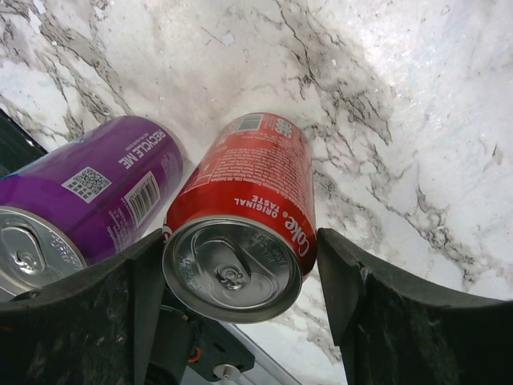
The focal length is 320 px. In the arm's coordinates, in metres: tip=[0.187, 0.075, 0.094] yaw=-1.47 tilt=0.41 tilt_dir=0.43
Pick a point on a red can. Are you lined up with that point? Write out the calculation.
Red can: at (241, 250)
Spot straight below the gripper: (243, 232)
Offset right in the image ≈ 0.004 m
Offset up in the image ≈ 0.011 m (as if seen from straight overhead; perspective puts the point's pixel below the landing spot)
Image right, in the arm's axes = (cos(yaw), sin(yaw)) = (cos(-1.47), sin(-1.47)) = (0.101, -0.995)
Image up, in the arm's axes = (-sin(yaw), cos(yaw)) = (0.995, 0.101)
Move = offset right × image right + offset up × image up = 0.004 × (0.101, -0.995) + 0.011 × (0.995, 0.101) = (0.011, -0.003) m
Target = tip + move = (0.187, 0.075) + (0.011, -0.003) = (0.198, 0.072) m
Length of the move = √(0.011² + (-0.003)²) = 0.011 m
Lined up (within 0.02 m)? 0.011 < 0.02, so yes
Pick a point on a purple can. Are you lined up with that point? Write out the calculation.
Purple can: at (78, 204)
Spot straight below the gripper: (243, 232)
Offset right in the image ≈ -0.067 m
Offset up in the image ≈ 0.020 m
Image right, in the arm's axes = (cos(yaw), sin(yaw)) = (cos(-1.47), sin(-1.47)) = (0.101, -0.995)
Image up, in the arm's axes = (-sin(yaw), cos(yaw)) = (0.995, 0.101)
Move = offset right × image right + offset up × image up = -0.067 × (0.101, -0.995) + 0.020 × (0.995, 0.101) = (0.013, 0.069) m
Target = tip + move = (0.187, 0.075) + (0.013, 0.069) = (0.200, 0.144) m
Length of the move = √(0.013² + 0.069²) = 0.070 m
Lined up (within 0.02 m)? 0.070 ≥ 0.02, so no
